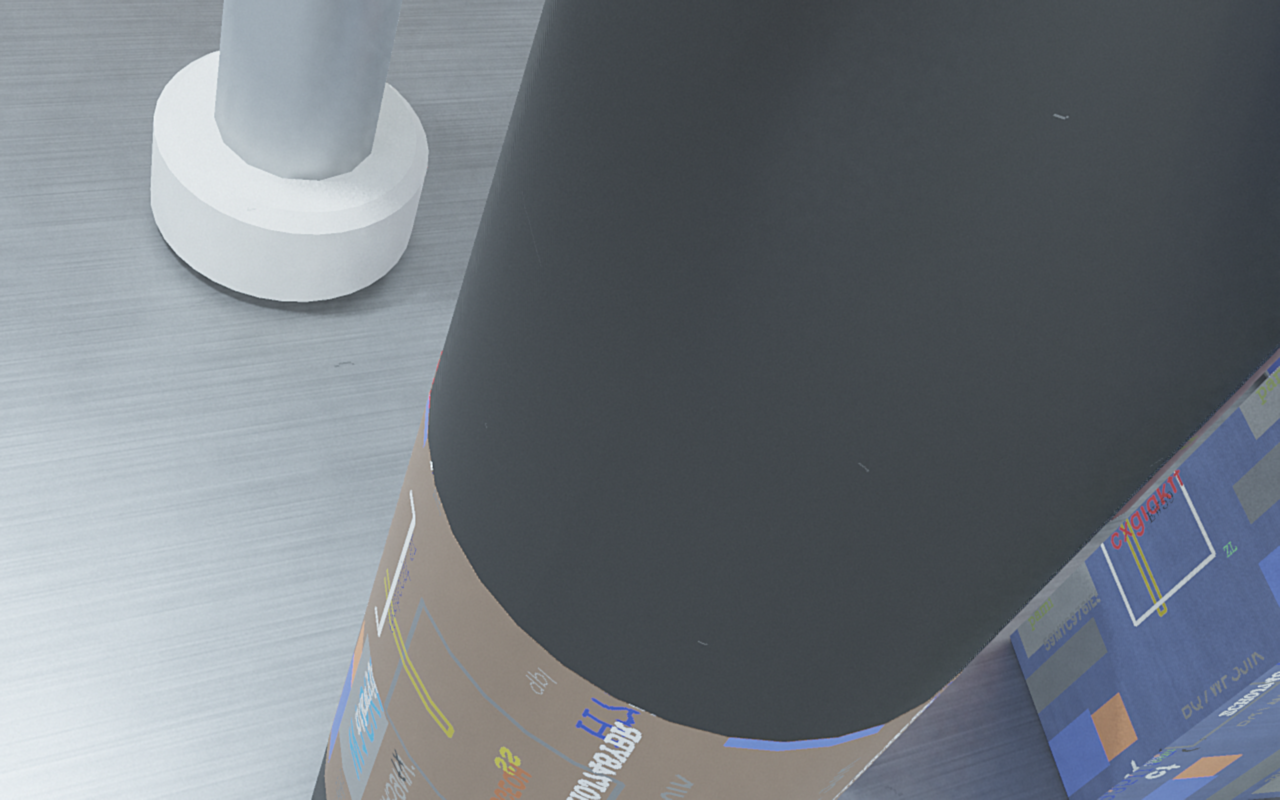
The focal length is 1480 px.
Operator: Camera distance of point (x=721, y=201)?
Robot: About 12.9 centimeters
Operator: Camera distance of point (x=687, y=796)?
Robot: About 20.1 centimeters
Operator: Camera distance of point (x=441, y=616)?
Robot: About 20.4 centimeters
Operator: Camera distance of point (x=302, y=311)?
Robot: About 40.6 centimeters
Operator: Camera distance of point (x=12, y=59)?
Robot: About 43.1 centimeters
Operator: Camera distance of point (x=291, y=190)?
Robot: About 38.4 centimeters
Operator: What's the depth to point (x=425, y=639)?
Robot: About 21.2 centimeters
